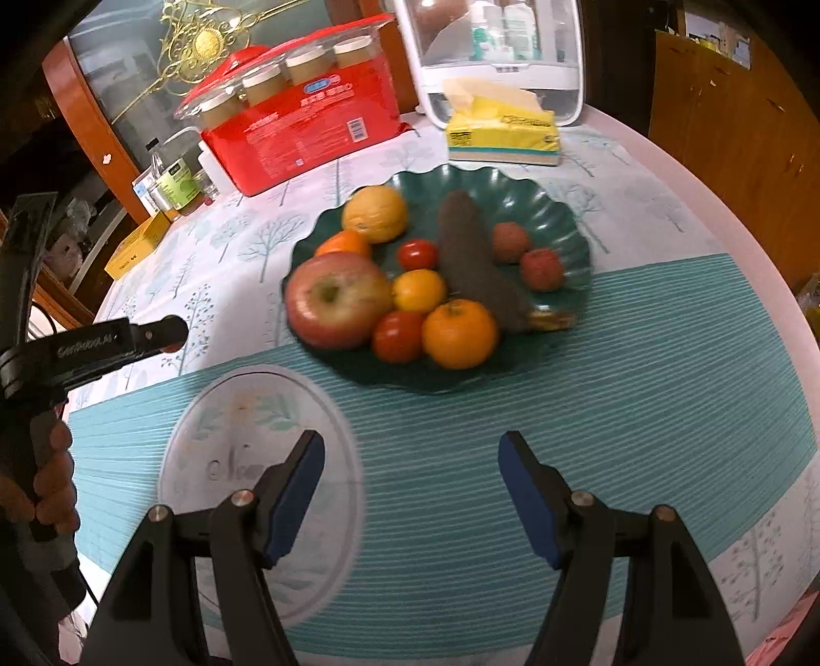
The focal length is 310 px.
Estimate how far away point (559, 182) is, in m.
0.28
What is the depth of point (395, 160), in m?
0.37
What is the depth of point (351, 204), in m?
0.24
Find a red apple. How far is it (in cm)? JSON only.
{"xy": [337, 297], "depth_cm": 17.5}
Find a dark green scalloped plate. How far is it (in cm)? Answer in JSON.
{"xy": [505, 200], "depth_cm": 25.4}
